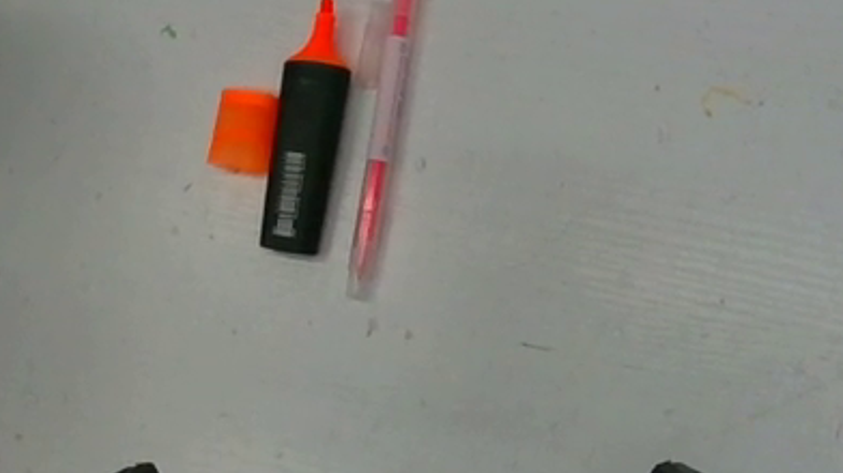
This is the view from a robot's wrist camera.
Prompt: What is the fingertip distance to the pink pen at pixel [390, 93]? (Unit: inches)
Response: 8.1

